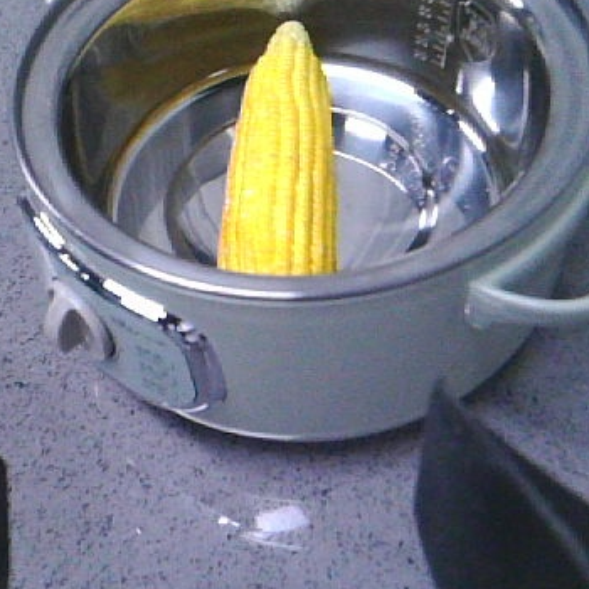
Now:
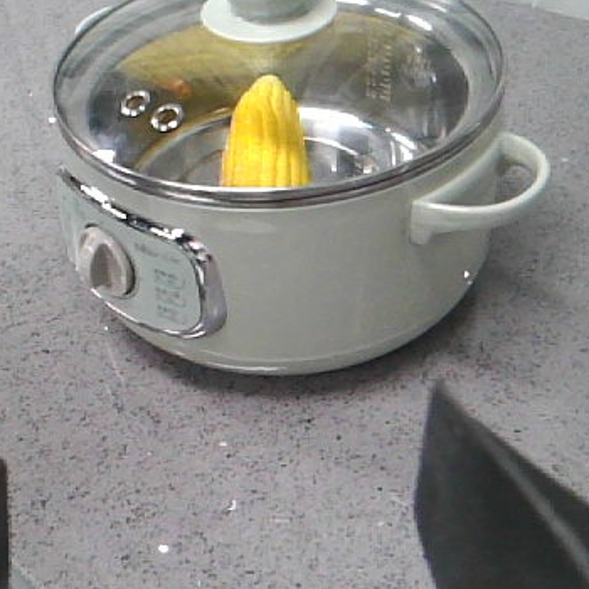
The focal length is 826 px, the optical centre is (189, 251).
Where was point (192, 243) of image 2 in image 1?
[181, 325]
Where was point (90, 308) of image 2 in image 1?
hidden
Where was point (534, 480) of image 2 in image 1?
on the gripper
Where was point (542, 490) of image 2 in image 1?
on the gripper
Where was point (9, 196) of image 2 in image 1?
out of view
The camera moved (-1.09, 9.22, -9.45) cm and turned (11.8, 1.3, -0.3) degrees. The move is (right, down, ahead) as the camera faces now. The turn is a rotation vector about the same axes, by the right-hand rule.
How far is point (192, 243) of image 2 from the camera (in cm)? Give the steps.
Same point in image 1: (181, 325)
Lens distortion: small
Corrected for the turn = (181, 325) rotated by (-11.8, -1.3, 0.3) degrees = (161, 502)
Parallax in y = 502 − 243 = 259 px
Pixels from centre = 502 − 251 = 251 px
Depth = (focal length × move down − pixels from centre × move ahead) / parallax = (826 × 9.22 − 251 × (-9.45)) / 259 = (7615.72 − (-2371.95)) / 259 = 9987.67 / 259 = 38.6 cm
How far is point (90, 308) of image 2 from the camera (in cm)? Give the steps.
Same point in image 1: hidden, so can't triangulate
Depth by eye ≈ 51.8 cm
